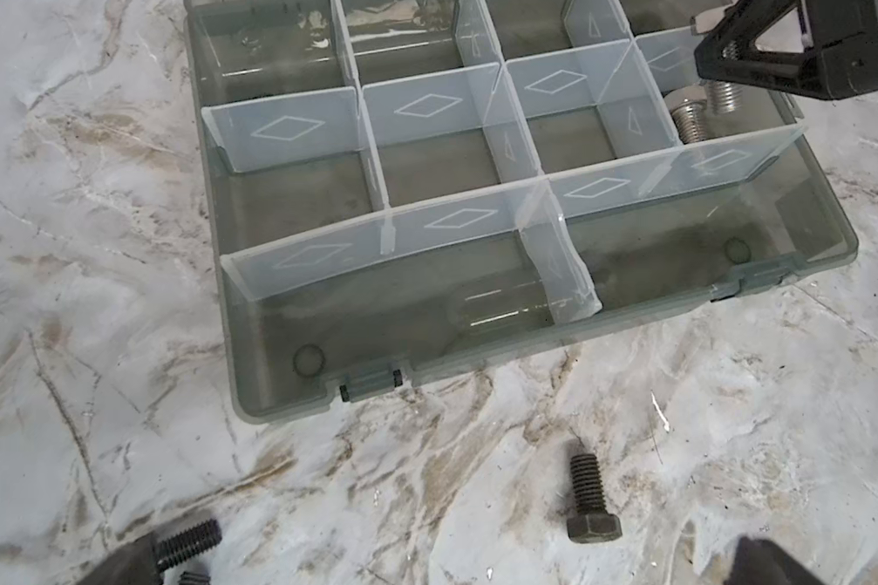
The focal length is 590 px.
If the jaws kept going straight ahead, would they pass within 0.9 cm of the grey organizer box located at x=465, y=201?
No
Identify whether the matte black hex screw located at x=592, y=524 is left or right of the gripper in the image.
Right
What's the remaining forward stroke to the grey organizer box located at x=465, y=201 (centimetres)?
18.3 cm
